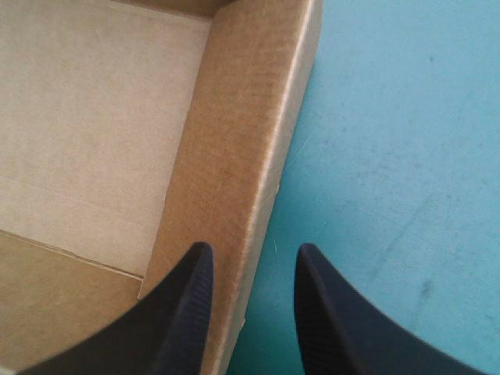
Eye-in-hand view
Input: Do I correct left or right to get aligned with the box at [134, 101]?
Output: left
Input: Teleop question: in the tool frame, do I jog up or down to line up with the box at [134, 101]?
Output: up
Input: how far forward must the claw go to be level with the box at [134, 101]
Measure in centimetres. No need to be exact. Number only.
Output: 17
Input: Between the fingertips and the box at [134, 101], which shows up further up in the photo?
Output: the box at [134, 101]
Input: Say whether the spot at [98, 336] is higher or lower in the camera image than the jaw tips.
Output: lower
